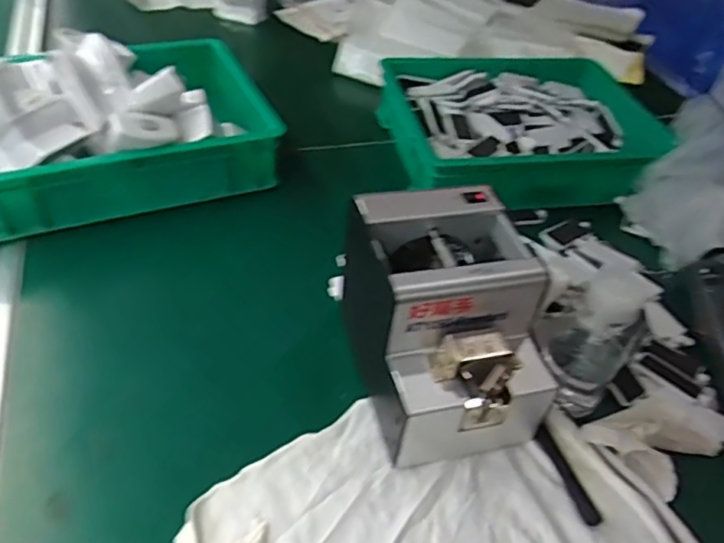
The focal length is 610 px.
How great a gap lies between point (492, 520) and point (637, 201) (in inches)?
18.61

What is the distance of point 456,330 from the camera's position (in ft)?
1.533

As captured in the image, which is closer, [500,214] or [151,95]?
[500,214]

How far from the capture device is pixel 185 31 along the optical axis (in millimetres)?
1087

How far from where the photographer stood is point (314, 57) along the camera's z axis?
0.975 metres

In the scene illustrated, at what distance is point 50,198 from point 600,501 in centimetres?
57.3

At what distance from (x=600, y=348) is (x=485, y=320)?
0.134 metres

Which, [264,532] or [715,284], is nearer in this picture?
[264,532]

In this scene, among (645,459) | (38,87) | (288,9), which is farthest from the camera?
(288,9)

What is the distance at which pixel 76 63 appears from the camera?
596mm

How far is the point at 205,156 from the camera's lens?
2.148 ft

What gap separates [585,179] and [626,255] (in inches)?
4.24

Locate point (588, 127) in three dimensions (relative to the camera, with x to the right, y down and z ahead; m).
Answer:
(0.325, -0.206, 0.875)

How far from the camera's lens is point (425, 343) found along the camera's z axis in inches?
18.71

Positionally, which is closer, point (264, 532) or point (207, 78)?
point (264, 532)

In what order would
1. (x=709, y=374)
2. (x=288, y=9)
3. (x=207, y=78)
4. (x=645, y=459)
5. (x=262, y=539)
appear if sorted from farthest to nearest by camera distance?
(x=288, y=9) > (x=207, y=78) > (x=709, y=374) > (x=645, y=459) > (x=262, y=539)

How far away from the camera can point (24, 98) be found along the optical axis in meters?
0.685

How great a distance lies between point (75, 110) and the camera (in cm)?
64.2

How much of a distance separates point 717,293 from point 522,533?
1.086ft

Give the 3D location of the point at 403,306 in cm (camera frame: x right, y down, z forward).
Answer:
(3.0, 2.5, 43.5)

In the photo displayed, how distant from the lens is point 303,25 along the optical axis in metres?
1.028

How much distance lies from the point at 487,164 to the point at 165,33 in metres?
0.720

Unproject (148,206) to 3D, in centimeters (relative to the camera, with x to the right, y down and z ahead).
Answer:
(-24.0, -7.4, 68.9)
